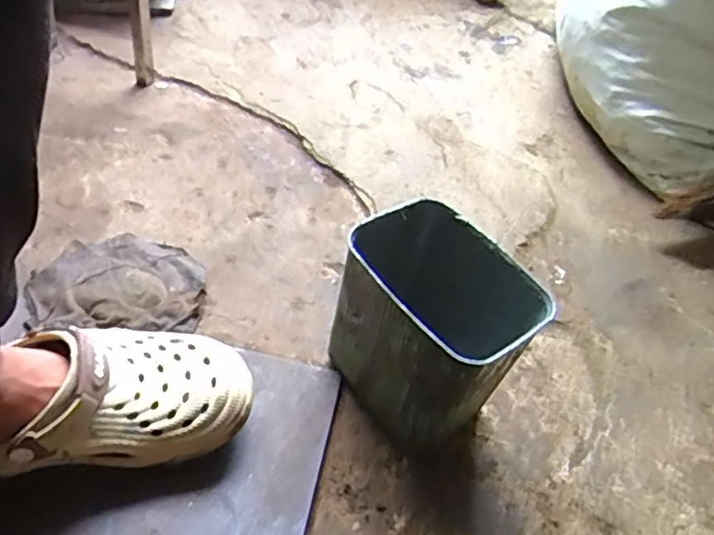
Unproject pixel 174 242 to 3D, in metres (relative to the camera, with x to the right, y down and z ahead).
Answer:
(-0.209, -0.028, 0.714)

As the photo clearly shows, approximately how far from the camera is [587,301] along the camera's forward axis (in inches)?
28.65

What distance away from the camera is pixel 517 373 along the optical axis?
2.123ft

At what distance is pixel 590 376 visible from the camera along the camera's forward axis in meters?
0.650

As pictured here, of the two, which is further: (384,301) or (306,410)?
(306,410)

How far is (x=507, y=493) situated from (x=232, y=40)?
924 millimetres

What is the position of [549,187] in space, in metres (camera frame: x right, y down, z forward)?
(0.270, -0.112, 0.871)

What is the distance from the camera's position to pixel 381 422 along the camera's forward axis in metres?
0.571

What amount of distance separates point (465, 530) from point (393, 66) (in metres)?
0.844

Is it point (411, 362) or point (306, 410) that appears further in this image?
point (306, 410)

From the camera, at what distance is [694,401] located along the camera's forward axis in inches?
24.75

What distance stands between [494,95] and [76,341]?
2.701 ft

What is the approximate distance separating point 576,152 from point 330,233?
1.407 feet

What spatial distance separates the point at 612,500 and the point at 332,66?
32.26 inches

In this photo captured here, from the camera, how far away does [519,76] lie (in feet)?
3.667

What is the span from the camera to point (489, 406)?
2.018ft

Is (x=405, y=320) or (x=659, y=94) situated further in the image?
(x=659, y=94)

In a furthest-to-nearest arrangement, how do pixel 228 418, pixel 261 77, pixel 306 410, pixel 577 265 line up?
pixel 261 77, pixel 577 265, pixel 306 410, pixel 228 418

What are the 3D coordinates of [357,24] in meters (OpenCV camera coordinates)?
(0.002, -0.478, 1.225)

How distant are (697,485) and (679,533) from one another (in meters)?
0.055

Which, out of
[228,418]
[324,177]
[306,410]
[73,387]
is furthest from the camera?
[324,177]

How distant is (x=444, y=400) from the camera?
18.51 inches

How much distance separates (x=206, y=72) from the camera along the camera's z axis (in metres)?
1.013
